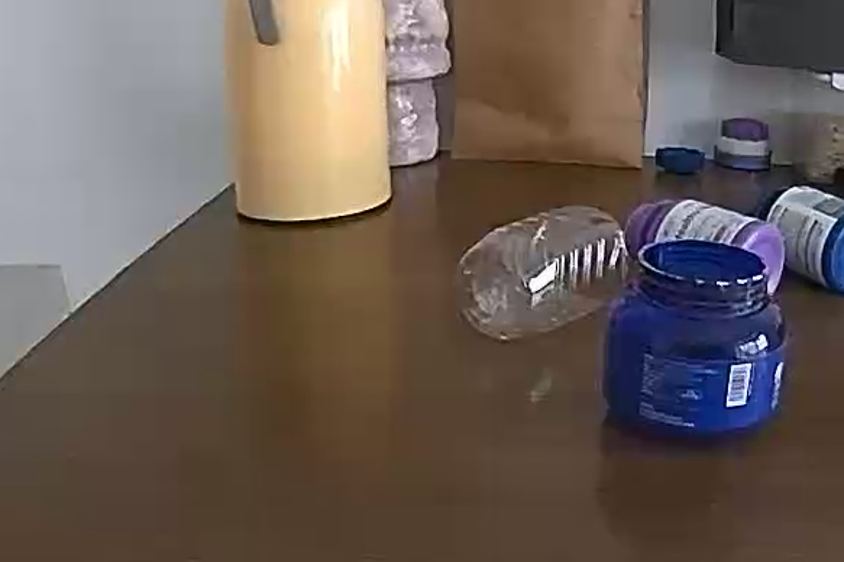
### With depth measured from the camera, does `depth(the blue jar-like cup) < depth(the yellow jug)` hold?
Yes.

### Would `dist(the yellow jug) < dist(the blue jar-like cup)` evaluate to true, with dist measured from the camera?
No.

### If you nudge a selection box from the yellow jug to the blue jar-like cup on this image using arrow keys, do you press right or left?
Right.

### Swinging the camera right or left: which one points it more away from the blue jar-like cup?
Left.

